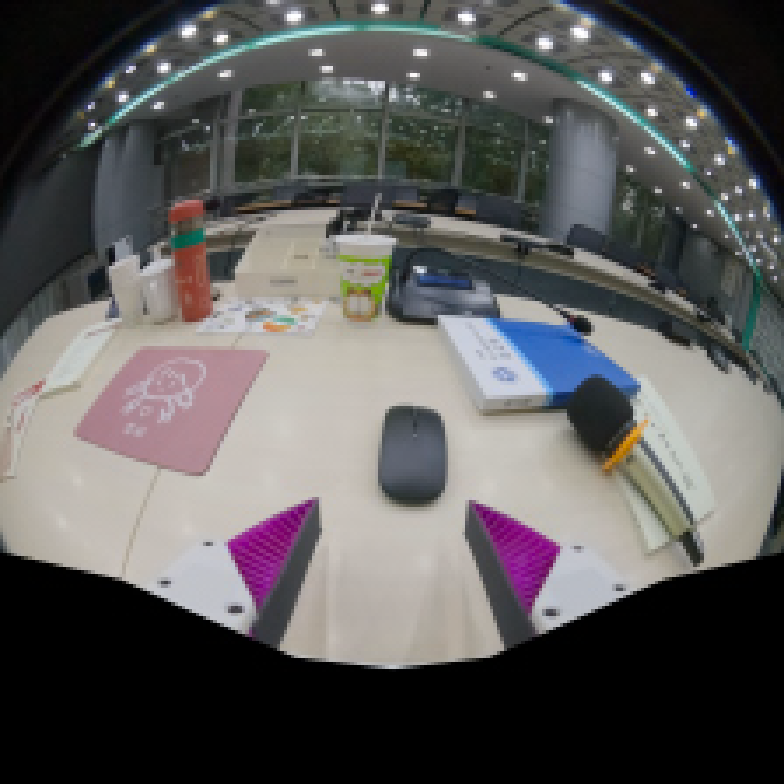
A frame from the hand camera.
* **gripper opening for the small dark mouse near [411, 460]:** 2.2 in
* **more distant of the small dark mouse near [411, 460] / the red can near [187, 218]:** the red can
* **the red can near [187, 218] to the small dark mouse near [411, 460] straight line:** 19.5 in
